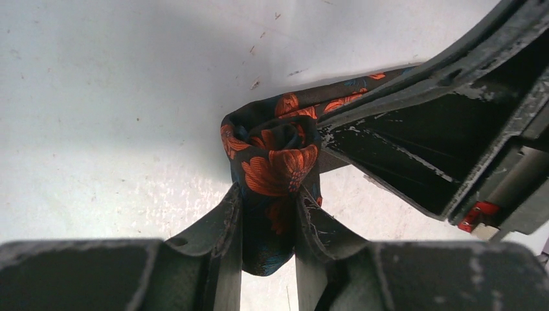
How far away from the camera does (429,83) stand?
0.112 m

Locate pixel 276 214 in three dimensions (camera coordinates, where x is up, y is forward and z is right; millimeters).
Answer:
(-24, 115, 0)

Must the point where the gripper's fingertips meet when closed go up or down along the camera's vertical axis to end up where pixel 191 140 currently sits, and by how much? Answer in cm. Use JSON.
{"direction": "up", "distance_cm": 2.7}

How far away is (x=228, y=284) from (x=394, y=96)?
0.335 feet

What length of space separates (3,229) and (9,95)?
0.228 ft

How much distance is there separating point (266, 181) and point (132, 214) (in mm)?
108

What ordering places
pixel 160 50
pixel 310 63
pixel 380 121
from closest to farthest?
pixel 380 121 → pixel 160 50 → pixel 310 63

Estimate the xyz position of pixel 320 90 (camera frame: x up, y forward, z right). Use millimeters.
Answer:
(48, 203, 32)

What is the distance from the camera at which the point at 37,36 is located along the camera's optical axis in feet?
0.415

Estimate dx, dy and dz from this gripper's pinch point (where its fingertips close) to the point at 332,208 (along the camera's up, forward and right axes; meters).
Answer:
(-0.031, 0.106, 0.054)

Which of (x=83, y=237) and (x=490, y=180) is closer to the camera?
(x=490, y=180)

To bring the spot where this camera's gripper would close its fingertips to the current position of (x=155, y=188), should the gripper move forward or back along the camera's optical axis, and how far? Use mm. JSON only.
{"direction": "forward", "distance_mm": 24}

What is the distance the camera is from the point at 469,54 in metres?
0.105

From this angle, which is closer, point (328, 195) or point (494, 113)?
point (494, 113)

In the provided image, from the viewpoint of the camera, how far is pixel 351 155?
15.3 cm

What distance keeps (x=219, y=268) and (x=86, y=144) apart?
129 mm

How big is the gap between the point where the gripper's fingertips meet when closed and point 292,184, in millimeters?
37

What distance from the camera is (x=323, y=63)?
20.3 centimetres

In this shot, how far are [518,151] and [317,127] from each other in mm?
86

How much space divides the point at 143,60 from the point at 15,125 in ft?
0.220

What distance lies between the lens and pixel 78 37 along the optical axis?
0.437 ft

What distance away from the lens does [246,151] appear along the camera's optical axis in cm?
11.3

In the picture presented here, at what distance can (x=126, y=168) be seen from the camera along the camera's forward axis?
0.161 m

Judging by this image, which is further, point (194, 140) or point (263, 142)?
point (194, 140)

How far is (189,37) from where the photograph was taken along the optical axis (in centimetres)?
15.6

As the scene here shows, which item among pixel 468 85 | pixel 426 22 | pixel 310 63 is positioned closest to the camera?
pixel 468 85

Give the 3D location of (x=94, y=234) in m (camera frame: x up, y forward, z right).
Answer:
(-0.046, 0.164, -0.108)
